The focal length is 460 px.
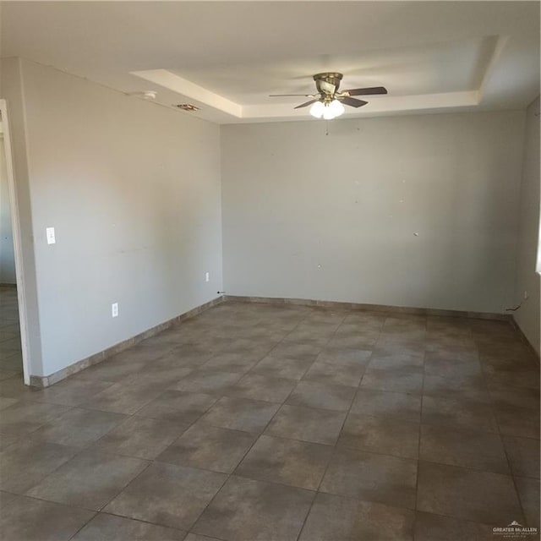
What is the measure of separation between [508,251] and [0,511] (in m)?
5.22

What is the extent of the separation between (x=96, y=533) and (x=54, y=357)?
191 cm

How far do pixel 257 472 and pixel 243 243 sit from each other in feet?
13.5

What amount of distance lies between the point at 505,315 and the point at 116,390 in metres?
4.33

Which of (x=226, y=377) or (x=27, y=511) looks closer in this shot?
(x=27, y=511)

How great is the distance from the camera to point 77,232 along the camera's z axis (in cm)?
371

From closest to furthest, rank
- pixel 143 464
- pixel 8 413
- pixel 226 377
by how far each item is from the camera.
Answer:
pixel 143 464
pixel 8 413
pixel 226 377

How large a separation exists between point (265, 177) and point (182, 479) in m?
4.35

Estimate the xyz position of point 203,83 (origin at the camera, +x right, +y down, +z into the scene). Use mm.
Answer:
(-642, -1789, 4371)

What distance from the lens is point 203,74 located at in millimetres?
4055

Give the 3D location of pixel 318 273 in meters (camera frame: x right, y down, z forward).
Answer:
(0.63, 0.04, 6.02)

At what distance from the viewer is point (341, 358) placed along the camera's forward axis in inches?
162

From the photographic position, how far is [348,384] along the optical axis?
11.7 feet

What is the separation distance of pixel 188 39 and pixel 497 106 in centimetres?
359

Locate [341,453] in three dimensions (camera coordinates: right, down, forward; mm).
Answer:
(399, 1034, 2586)

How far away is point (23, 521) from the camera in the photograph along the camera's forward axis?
204 cm

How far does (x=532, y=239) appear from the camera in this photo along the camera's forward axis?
434 cm

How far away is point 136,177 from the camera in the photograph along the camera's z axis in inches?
173

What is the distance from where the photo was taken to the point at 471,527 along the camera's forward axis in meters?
2.00

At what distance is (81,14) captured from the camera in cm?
232

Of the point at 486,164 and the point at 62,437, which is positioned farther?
the point at 486,164

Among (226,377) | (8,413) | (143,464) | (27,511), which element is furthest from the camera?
(226,377)

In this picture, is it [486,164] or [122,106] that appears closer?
[122,106]
